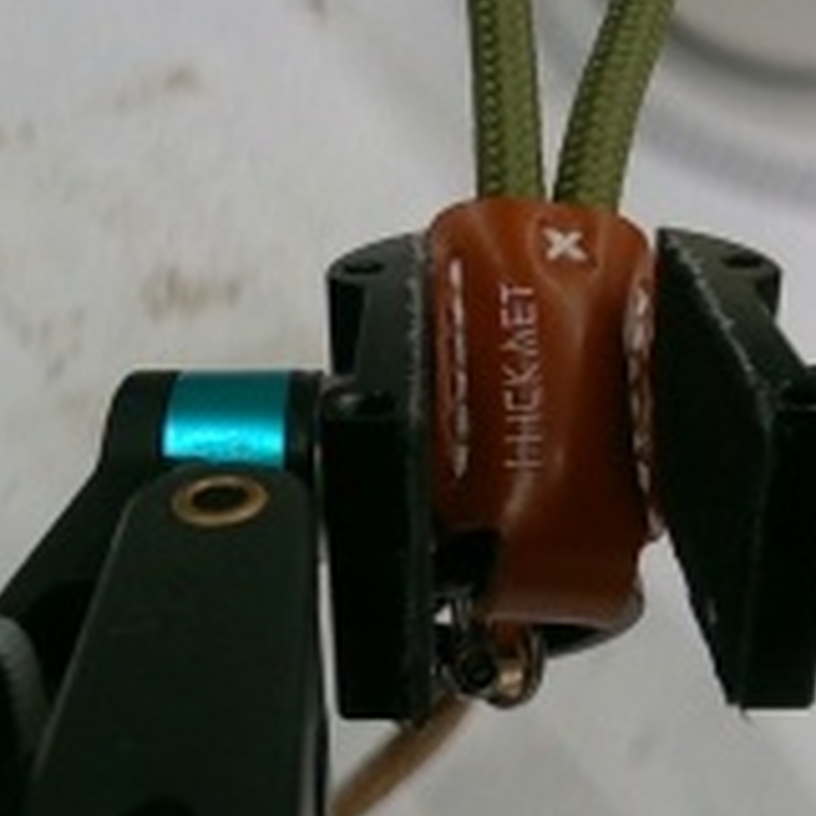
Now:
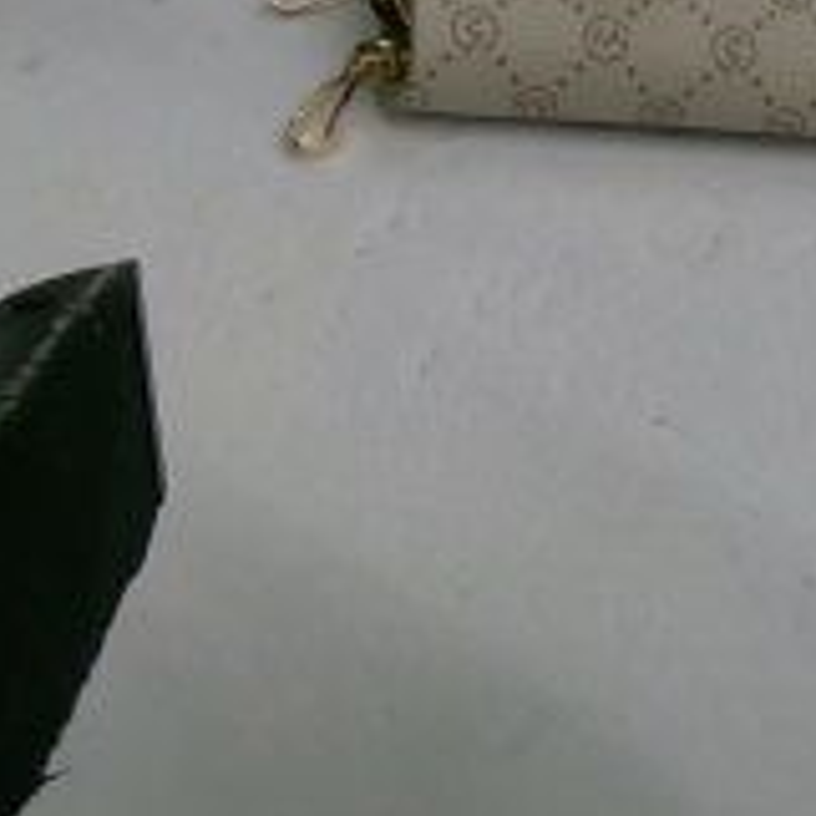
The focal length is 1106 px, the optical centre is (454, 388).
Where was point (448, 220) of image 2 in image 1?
out of view
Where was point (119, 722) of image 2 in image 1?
out of view
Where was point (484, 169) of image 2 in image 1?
out of view
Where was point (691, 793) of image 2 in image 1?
out of view
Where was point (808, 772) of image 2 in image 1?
out of view
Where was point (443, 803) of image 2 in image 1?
out of view
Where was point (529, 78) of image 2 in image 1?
out of view
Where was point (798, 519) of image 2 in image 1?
out of view
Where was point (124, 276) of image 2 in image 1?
on the gripper
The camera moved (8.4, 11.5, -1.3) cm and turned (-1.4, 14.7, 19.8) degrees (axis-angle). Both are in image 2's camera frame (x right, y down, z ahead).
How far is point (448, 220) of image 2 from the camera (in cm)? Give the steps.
Same point in image 1: out of view, so can't triangulate
Depth: about 19.5 cm
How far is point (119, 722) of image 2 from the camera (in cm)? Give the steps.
Same point in image 1: out of view, so can't triangulate
Depth: about 13.5 cm
